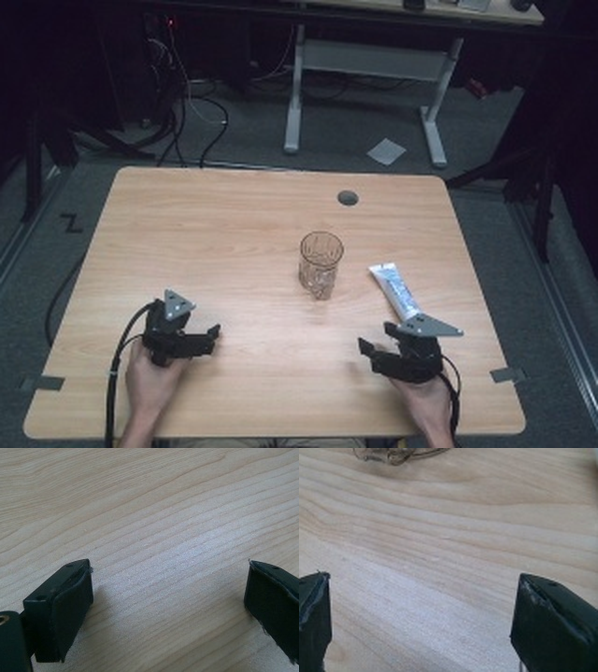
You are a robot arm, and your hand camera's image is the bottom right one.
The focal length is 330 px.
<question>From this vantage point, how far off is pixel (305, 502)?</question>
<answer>7.3 in</answer>
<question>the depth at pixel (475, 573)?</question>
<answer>6.2 in</answer>
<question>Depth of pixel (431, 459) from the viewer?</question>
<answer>8.3 in</answer>
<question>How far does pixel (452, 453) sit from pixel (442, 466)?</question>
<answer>0.6 in</answer>
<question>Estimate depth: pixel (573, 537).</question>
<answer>6.8 in</answer>
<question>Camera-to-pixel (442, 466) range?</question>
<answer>8.1 in</answer>
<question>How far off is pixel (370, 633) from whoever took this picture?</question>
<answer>5.4 in</answer>
